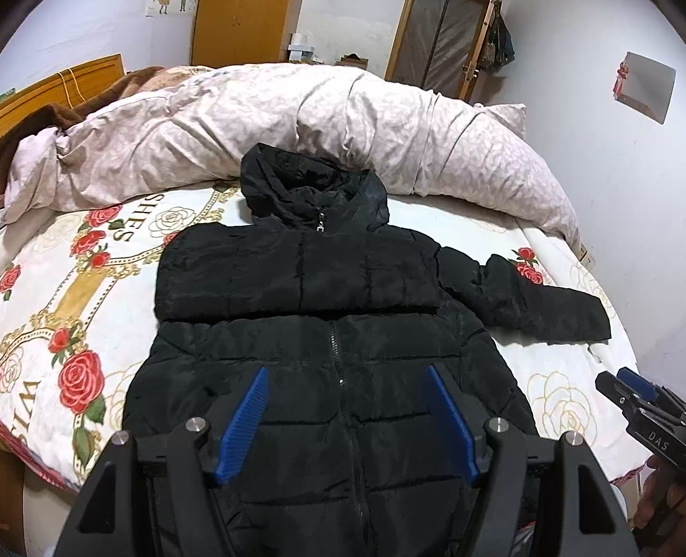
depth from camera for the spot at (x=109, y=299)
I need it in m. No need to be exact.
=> 0.34 m.
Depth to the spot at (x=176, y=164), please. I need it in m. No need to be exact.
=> 0.53 m.
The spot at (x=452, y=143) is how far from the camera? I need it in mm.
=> 588 mm.
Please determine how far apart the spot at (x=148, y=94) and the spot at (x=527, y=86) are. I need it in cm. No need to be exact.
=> 243 cm.
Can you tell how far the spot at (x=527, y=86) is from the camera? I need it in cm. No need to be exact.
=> 147 cm.
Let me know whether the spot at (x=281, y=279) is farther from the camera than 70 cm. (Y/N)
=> N.
